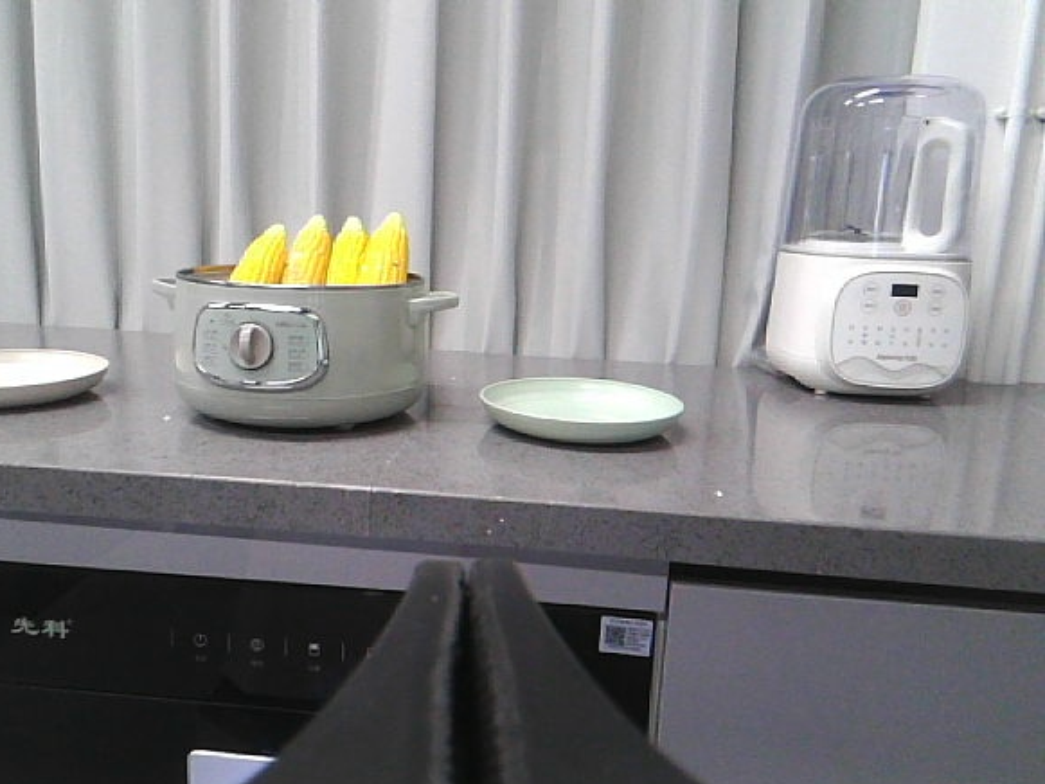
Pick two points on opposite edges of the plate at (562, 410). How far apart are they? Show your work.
Physical size ≈ 18.2 cm
Edge pixels: (488, 410), (682, 410)
Apparent size = 682 − 488 = 194 px
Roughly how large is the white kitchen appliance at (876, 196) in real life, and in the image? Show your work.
Physical size ≈ 35.3 cm
Edge pixels: (862, 392), (885, 80)
Apparent size = √((885 − 862)² + (392 − 80)²) = 313 px
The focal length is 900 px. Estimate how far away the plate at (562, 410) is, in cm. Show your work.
Distance from the camera = focal length × physical size / apparent size = 900 × 18.2 / 194 = 84.4 cm
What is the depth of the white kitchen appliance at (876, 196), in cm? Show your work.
Distance from the camera = focal length × physical size / apparent size = 900 × 35.3 / 313 = 101.5 cm
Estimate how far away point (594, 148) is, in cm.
118.4
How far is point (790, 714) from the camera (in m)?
0.682
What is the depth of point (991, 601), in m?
0.649
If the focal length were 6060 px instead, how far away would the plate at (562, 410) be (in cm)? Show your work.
Distance from the camera = focal length × physical size / apparent size = 6060 × 18.2 / 194 = 568.5 cm
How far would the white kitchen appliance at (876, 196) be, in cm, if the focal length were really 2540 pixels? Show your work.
Distance from the camera = focal length × physical size / apparent size = 2540 × 35.3 / 313 = 286.5 cm
